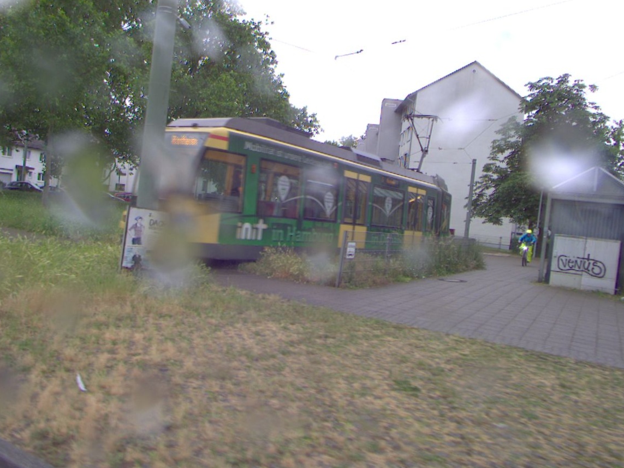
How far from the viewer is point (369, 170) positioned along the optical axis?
635 inches

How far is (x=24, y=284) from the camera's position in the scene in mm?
6289

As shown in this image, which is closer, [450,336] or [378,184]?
[450,336]

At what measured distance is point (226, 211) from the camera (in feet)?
38.6

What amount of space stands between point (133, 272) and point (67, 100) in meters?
19.0

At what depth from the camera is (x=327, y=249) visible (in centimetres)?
1459

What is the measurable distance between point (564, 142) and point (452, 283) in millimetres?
27666

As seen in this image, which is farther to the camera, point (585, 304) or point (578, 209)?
point (578, 209)

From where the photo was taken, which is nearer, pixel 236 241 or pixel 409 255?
pixel 236 241

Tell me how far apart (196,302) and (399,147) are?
5773cm

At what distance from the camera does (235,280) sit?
10.2 m

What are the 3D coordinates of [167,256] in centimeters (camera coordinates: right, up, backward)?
(-218, -33, -797)

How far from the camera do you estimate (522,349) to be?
22.8 feet

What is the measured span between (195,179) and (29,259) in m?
4.41

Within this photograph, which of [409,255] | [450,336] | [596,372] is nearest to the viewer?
[596,372]

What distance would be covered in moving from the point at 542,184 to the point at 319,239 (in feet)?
95.3

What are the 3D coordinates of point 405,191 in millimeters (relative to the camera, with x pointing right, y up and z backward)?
(3133, 1370, -18381)

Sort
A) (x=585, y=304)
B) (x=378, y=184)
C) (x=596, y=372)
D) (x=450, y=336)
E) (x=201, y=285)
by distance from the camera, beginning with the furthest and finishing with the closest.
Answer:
(x=378, y=184) > (x=585, y=304) > (x=201, y=285) > (x=450, y=336) > (x=596, y=372)

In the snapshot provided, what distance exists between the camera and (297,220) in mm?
13376

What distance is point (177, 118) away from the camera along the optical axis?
1240 cm

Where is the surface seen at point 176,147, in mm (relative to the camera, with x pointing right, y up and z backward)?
(-2921, 1778, -11386)

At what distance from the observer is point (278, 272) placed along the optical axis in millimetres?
11396

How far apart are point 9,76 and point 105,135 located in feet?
53.4
